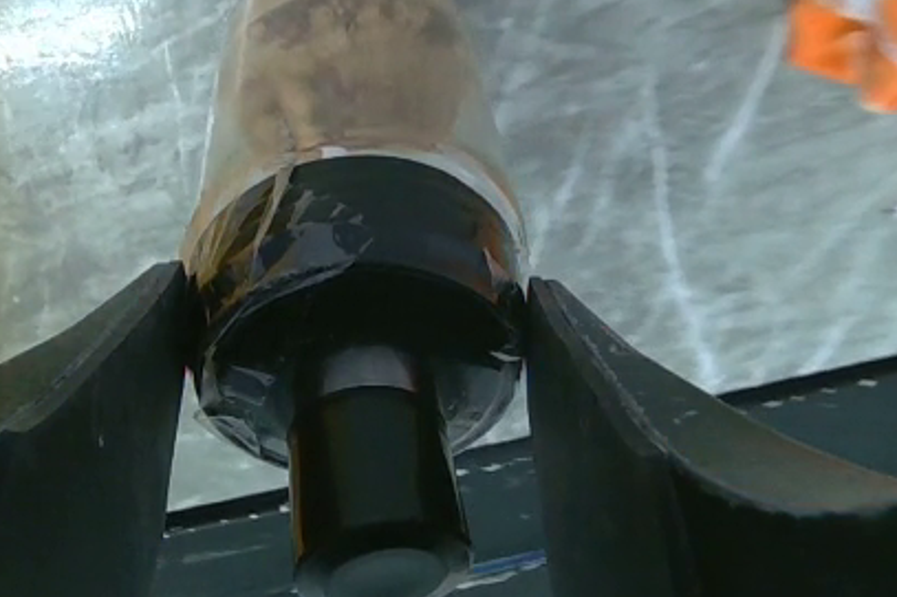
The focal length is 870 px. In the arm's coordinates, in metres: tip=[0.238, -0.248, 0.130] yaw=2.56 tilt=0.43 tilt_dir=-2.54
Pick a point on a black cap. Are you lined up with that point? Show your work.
Black cap: pixel (375, 505)
Going straight down, the gripper lands at: (366, 293)
Error right in the image ~ -0.005 m
Error up in the image ~ 0.000 m
Image right, in the arm's axes = (cos(yaw), sin(yaw)) = (cos(2.56), sin(2.56)) = (-0.836, 0.549)
Image up, in the arm's axes = (-sin(yaw), cos(yaw)) = (-0.549, -0.836)
Move = error right * image right + error up * image up = -0.005 * (-0.836, 0.549) + 0.000 * (-0.549, -0.836) = (0.004, -0.003) m
Goal = tip + move = (0.238, -0.248) + (0.004, -0.003) = (0.242, -0.251) m
Distance to move = sqrt(0.004**2 + (-0.003)**2) = 0.005 m
Lined up (within 0.02 m)? 0.005 < 0.02, so yes
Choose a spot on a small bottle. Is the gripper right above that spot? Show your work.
Small bottle: pixel (355, 241)
Going straight down, the gripper lands at: (366, 293)
Error right in the image ~ -0.003 m
Error up in the image ~ 0.019 m
Image right, in the arm's axes = (cos(yaw), sin(yaw)) = (cos(2.56), sin(2.56)) = (-0.836, 0.549)
Image up, in the arm's axes = (-sin(yaw), cos(yaw)) = (-0.549, -0.836)
Move = error right * image right + error up * image up = -0.003 * (-0.836, 0.549) + 0.019 * (-0.549, -0.836) = (-0.008, -0.018) m
Goal = tip + move = (0.238, -0.248) + (-0.008, -0.018) = (0.230, -0.266) m
Distance to move = sqrt((-0.008)**2 + (-0.018)**2) = 0.01970 m
Lined up (within 0.02 m)? 0.01970 < 0.02, so yes
